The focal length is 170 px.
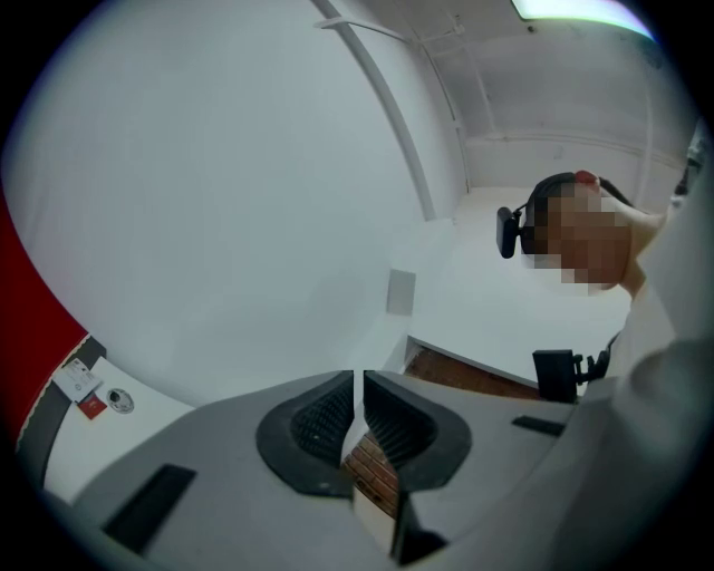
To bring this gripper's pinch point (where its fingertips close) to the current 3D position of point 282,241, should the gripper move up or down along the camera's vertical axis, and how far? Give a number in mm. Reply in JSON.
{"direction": "up", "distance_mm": 203}

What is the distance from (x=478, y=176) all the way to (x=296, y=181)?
1.916 metres

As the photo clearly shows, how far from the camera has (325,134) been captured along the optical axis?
50.7 centimetres

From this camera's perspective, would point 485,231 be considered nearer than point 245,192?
No

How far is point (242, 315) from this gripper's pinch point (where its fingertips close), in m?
0.505

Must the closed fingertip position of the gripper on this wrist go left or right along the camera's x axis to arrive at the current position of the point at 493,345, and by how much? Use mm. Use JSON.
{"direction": "right", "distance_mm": 573}

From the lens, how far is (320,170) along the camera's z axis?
1.755 ft

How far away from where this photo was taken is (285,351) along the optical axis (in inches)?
22.48

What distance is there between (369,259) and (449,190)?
102.8cm

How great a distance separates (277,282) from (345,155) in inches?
22.60

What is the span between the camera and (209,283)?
1.234 ft

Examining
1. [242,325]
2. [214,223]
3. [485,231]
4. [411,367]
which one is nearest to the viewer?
[214,223]

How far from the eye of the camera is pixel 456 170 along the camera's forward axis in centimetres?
123.2

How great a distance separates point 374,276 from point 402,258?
0.201 meters

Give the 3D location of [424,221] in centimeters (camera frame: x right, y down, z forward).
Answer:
(45.0, -46.0, 107.5)

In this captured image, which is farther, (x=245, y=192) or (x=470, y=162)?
(x=470, y=162)

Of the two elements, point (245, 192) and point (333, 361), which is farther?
point (333, 361)

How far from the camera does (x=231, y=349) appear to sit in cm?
44.0

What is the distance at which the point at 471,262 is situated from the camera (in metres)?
0.925

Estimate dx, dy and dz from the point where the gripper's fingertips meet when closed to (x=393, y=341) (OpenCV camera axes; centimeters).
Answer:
(15.9, 21.4, 68.6)

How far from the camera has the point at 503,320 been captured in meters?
0.633

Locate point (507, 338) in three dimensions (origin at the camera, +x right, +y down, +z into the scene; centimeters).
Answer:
(64.4, 22.2, 57.8)

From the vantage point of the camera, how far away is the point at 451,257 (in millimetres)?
1027

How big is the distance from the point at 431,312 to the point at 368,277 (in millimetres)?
386

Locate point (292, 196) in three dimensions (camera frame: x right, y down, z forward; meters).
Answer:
(-0.219, -0.300, 0.493)

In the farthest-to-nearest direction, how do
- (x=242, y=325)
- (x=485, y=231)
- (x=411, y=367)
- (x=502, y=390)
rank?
(x=485, y=231) → (x=411, y=367) → (x=502, y=390) → (x=242, y=325)

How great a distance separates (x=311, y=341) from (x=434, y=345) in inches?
21.88
